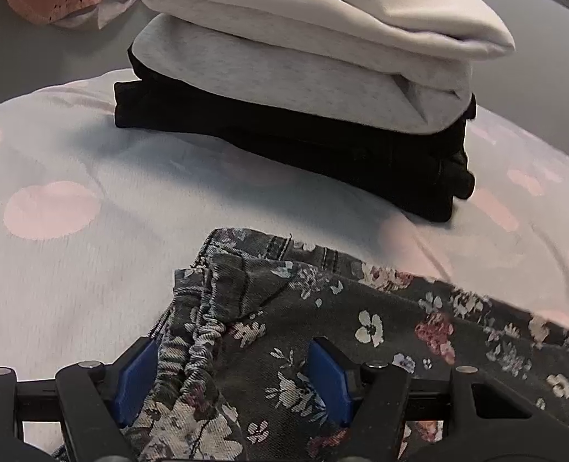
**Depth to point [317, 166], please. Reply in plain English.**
35.5 centimeters from the camera.

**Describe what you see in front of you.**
A dark garment with a floral print lies close to your gripper on a pale cover with pink spots. Behind it is a pile of folded fabric in black, grey and off-white. A plain grey surface is visible in the background.

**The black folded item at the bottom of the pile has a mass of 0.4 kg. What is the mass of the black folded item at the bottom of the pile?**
0.4 kg

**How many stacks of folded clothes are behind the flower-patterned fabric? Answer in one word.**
One

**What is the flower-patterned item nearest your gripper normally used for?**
Wearing as clothing

